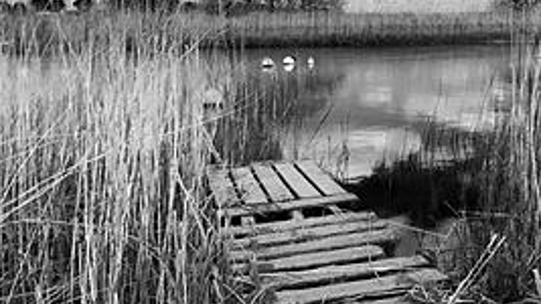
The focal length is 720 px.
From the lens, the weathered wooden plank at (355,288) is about three hundred ninety-eight centimetres away.
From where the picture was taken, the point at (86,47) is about four hundred four centimetres away.
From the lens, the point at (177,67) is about four hundred three centimetres away.
